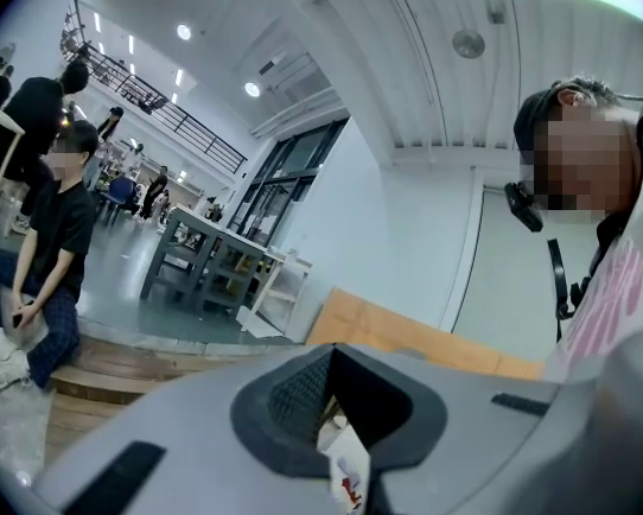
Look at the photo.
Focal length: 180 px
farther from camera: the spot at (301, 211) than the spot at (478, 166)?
yes
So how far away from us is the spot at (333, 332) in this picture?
about 138 cm
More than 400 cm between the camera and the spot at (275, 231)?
no
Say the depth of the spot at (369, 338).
about 122 cm
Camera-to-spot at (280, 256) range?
about 138 cm
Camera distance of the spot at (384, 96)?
about 115 cm
